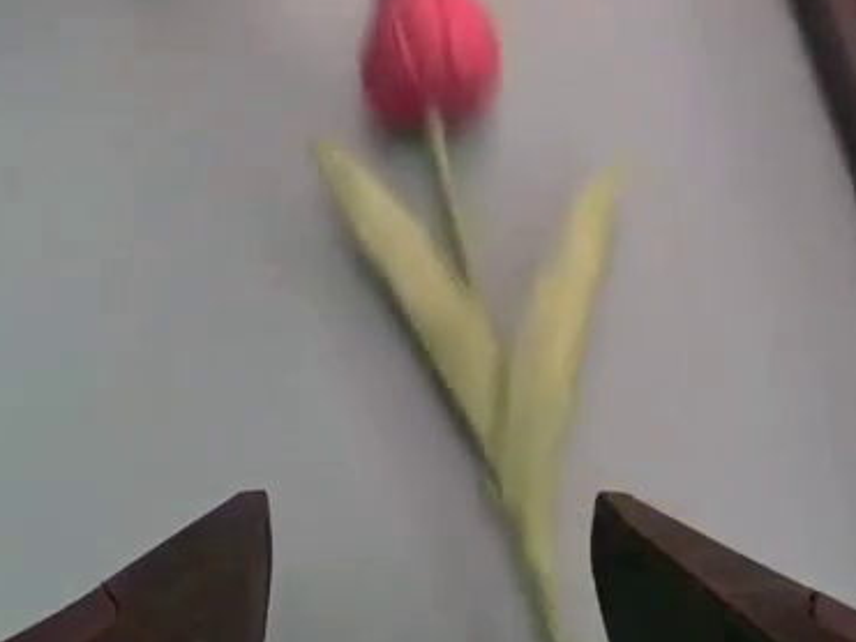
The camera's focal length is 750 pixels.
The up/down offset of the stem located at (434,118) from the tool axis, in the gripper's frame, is 2 in up.
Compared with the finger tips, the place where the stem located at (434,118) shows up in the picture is higher.
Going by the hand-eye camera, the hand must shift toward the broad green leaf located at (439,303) up.
